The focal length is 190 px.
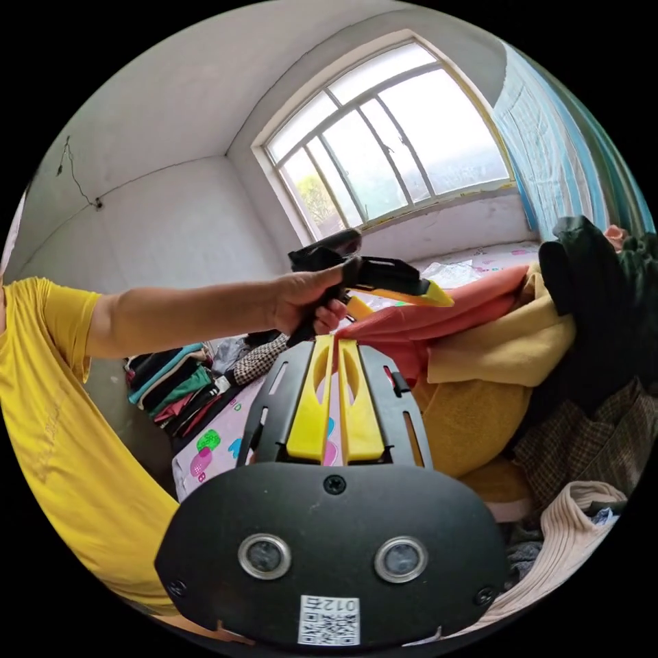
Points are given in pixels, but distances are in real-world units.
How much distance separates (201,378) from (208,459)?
0.484 meters

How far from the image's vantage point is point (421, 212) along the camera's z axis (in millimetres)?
1629

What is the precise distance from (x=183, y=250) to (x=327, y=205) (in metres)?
2.191

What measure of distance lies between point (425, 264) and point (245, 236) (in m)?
2.740

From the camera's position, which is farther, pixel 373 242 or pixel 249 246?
pixel 249 246

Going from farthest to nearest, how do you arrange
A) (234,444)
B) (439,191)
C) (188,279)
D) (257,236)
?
(257,236) > (188,279) > (439,191) > (234,444)

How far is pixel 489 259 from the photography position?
118.8 centimetres

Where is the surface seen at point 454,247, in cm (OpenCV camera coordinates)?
(131.1, -91.1, 163.7)

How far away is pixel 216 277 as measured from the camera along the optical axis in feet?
8.161

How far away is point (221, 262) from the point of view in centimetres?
253.5

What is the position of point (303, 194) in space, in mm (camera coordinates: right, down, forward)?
(-398, -2168, 2503)

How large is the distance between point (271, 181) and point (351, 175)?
1317 millimetres

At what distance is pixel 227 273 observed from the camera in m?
2.615

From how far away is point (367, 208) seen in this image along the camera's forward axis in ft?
7.129

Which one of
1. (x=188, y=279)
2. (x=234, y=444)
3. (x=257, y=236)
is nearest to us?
(x=234, y=444)

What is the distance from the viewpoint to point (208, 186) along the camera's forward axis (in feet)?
7.199

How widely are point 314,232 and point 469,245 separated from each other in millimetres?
2256

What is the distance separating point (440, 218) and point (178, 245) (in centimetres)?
331.3

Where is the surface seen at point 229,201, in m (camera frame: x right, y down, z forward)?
(-1.667, -2.221, 2.495)

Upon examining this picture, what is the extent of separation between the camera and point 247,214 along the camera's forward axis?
2.735 metres

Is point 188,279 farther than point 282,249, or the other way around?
point 282,249

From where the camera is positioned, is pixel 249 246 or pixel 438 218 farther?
pixel 249 246

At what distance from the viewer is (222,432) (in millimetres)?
796
